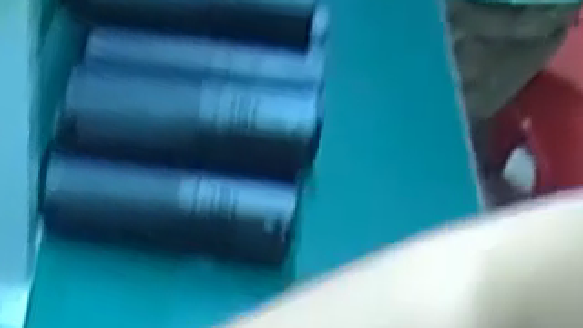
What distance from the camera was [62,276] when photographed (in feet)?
2.50

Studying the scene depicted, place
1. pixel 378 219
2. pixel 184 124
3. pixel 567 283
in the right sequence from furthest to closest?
pixel 378 219 > pixel 184 124 > pixel 567 283

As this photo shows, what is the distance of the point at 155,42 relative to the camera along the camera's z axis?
29.80 inches

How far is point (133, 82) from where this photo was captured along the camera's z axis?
2.392 feet

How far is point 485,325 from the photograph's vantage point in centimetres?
35.1

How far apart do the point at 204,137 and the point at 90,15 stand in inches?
6.25

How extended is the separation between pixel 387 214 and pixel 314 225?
93 millimetres

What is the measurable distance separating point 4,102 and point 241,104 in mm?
164

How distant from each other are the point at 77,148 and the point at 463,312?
42.4cm

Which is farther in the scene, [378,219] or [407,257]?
[378,219]

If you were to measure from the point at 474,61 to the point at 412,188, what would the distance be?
16.4cm

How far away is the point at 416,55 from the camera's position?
3.693 feet

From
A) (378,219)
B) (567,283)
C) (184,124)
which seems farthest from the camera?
(378,219)

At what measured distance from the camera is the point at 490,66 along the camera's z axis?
1272 millimetres

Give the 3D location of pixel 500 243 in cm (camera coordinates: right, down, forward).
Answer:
(6.4, 2.4, 35.8)

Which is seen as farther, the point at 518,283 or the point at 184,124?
the point at 184,124

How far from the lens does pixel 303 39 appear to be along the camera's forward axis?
0.79m

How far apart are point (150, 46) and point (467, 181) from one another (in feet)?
1.73

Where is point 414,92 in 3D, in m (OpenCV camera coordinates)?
(0.123, -0.073, 1.144)

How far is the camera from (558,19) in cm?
126.8

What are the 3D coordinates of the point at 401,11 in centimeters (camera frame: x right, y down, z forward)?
(10.9, -15.1, 112.3)

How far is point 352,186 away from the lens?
3.772 ft

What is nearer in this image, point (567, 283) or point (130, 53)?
point (567, 283)
